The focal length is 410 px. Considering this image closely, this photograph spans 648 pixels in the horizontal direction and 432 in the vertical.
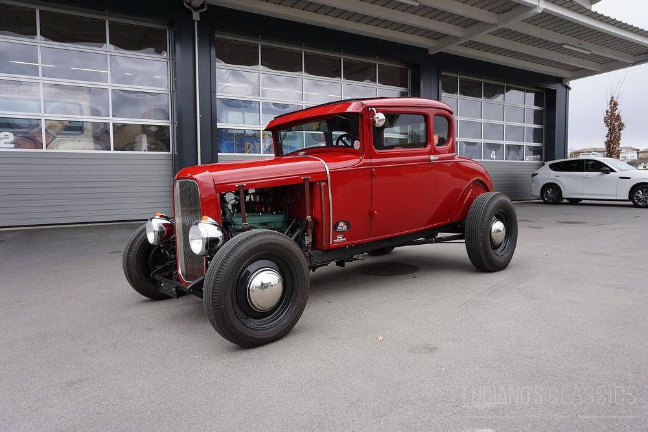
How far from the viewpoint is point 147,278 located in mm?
4078

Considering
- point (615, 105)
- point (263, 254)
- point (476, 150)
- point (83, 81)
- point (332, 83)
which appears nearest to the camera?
point (263, 254)

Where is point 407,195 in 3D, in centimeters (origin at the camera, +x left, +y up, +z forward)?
(-92, 22, 446)

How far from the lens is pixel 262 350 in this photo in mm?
2959

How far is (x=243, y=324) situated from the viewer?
2.92 m

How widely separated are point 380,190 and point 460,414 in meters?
2.46

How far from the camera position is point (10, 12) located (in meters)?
8.90

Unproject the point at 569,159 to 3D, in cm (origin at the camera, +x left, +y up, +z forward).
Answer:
(-859, 200, 1430)

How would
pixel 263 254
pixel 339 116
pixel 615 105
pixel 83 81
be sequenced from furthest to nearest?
pixel 615 105, pixel 83 81, pixel 339 116, pixel 263 254

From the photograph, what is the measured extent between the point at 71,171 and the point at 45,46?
2846 millimetres

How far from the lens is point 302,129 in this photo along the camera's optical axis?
4.60 meters

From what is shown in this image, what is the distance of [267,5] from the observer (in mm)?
10461

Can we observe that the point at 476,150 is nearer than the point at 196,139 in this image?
No

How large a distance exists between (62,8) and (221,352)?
32.2 feet

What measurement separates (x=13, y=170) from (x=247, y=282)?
8703 mm

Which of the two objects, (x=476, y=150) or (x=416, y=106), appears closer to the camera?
(x=416, y=106)

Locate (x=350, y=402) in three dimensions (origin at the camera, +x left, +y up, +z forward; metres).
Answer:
(-0.15, -1.02, 2.23)

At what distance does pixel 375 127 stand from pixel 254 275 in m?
2.06

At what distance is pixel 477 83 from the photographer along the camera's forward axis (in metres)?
15.9

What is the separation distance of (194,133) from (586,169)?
12839 millimetres

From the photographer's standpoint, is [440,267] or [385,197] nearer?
[385,197]

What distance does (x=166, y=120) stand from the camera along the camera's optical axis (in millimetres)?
10391

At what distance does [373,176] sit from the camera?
414 centimetres
